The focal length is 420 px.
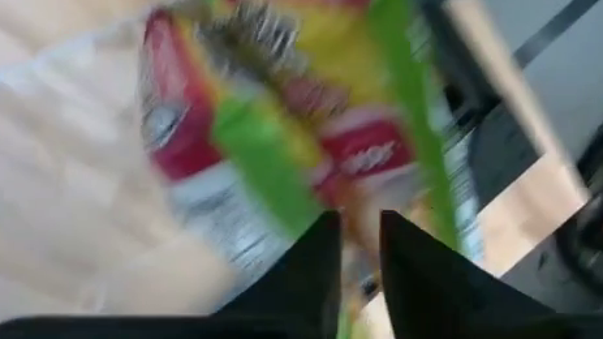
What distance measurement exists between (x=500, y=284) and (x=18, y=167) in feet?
0.727

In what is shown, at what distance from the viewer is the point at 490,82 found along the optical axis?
0.236m

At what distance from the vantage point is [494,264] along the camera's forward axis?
0.339 m

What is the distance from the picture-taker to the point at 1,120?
0.198 metres

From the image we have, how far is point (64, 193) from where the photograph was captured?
0.730 ft

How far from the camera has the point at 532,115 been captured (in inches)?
10.53

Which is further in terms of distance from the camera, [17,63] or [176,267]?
[176,267]

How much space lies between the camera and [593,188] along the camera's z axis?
58.19 inches

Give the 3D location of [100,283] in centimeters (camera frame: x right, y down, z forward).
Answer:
(-11.6, 6.6, 25.5)

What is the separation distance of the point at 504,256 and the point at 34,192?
0.327 metres

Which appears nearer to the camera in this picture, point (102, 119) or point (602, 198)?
point (102, 119)

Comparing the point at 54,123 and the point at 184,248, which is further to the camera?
the point at 184,248

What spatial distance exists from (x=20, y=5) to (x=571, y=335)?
8.48 inches

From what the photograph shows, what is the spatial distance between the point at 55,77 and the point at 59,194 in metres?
0.062

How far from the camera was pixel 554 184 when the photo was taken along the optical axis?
31.4 cm

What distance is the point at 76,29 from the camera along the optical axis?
7.37 inches

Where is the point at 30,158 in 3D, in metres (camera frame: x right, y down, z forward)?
(-0.130, -0.006, 0.210)

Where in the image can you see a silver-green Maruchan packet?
(288,111)
